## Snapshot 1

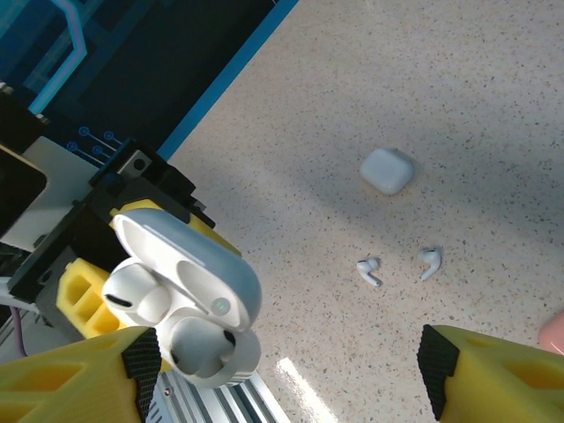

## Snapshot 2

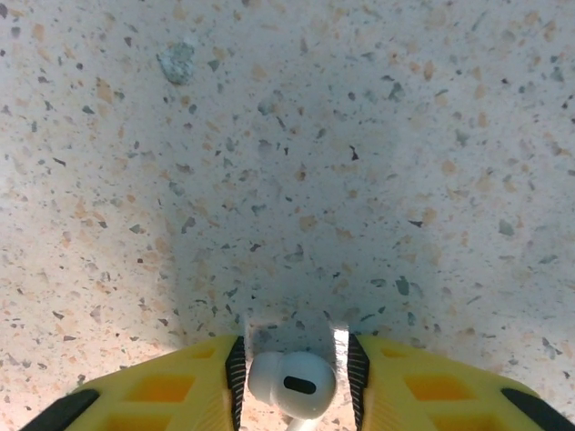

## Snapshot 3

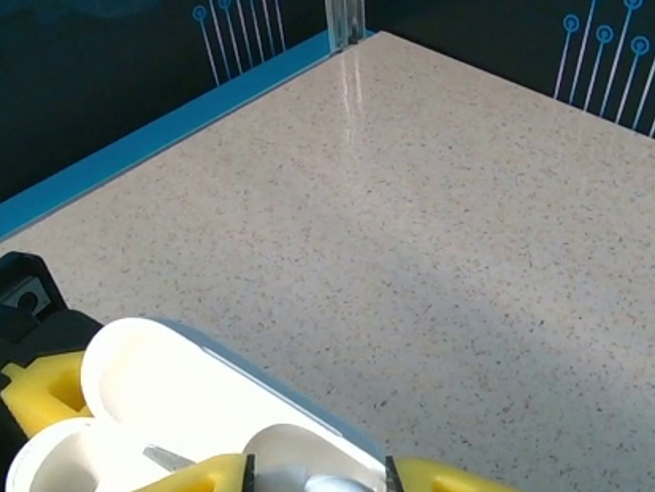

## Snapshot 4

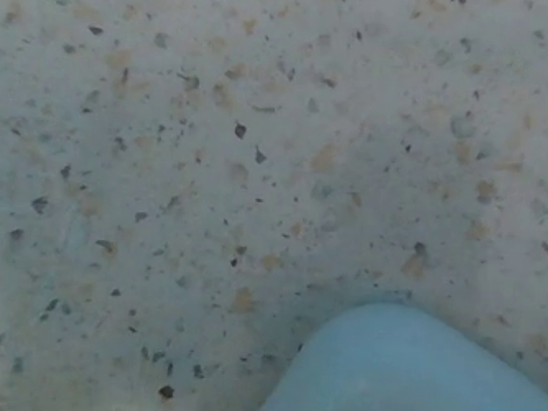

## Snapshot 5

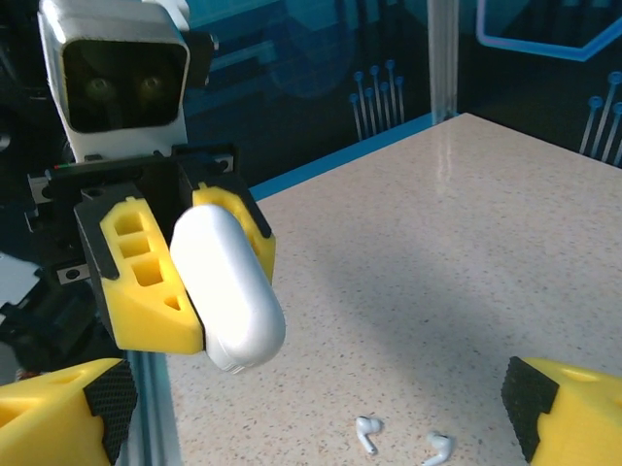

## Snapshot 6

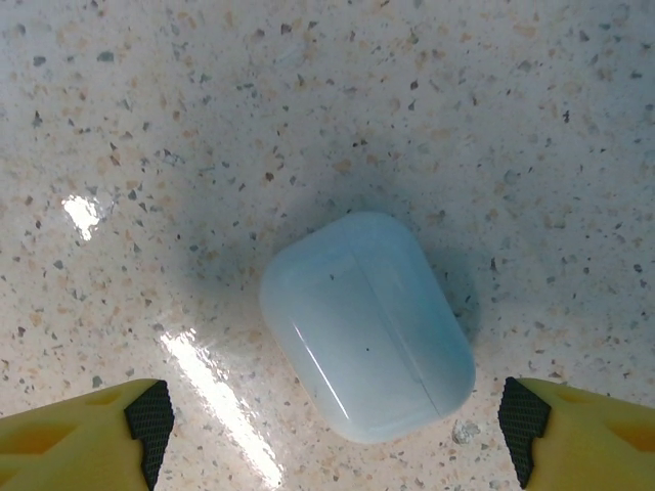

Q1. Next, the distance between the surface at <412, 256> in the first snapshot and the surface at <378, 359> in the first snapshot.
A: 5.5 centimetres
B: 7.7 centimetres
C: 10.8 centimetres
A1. C

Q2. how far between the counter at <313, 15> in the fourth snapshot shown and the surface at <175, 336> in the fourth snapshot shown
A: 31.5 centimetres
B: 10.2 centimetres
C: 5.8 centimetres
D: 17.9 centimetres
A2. C

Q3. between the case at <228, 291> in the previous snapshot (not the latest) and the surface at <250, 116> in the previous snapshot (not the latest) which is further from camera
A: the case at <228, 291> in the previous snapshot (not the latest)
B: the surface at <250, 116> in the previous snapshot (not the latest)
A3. B

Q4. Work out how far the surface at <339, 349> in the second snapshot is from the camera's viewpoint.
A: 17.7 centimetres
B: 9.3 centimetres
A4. B

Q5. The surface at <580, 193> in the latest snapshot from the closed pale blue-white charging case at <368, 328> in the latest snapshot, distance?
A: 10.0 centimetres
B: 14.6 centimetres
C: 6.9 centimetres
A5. C

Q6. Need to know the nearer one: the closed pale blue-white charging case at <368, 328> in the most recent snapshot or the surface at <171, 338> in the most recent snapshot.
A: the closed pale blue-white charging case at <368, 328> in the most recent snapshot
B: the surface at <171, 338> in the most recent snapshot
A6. A

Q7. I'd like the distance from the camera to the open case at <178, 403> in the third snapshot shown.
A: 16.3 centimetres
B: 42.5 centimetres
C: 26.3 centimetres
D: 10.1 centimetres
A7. D

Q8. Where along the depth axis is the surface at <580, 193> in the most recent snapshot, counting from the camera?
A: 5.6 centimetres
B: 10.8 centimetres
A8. B

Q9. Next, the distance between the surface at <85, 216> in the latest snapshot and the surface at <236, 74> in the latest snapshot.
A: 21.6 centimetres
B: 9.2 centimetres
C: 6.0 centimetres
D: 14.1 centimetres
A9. C

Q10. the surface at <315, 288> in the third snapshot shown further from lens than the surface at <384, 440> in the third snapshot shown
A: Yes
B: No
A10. A

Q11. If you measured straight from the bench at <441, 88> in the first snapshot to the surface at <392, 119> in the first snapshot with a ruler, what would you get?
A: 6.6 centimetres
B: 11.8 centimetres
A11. A

